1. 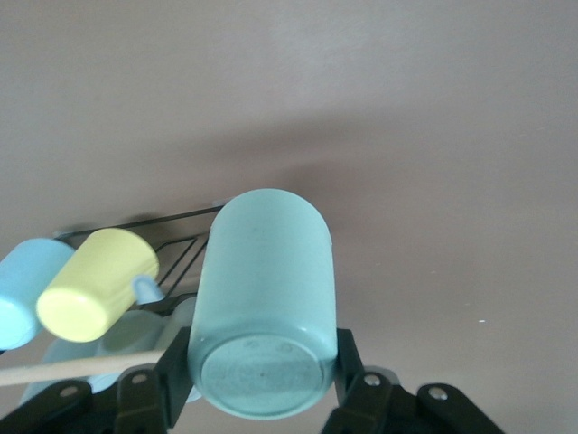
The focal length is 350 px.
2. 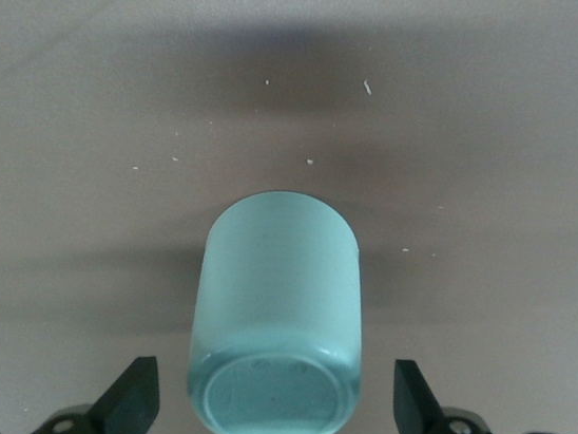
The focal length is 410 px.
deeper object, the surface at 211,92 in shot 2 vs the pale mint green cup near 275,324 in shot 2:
surface at 211,92 in shot 2
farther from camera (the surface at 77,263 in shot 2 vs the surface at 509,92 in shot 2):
surface at 77,263 in shot 2
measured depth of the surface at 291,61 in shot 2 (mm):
161
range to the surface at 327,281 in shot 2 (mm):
150
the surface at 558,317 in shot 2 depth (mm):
215
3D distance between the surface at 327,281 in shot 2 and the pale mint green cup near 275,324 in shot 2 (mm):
34
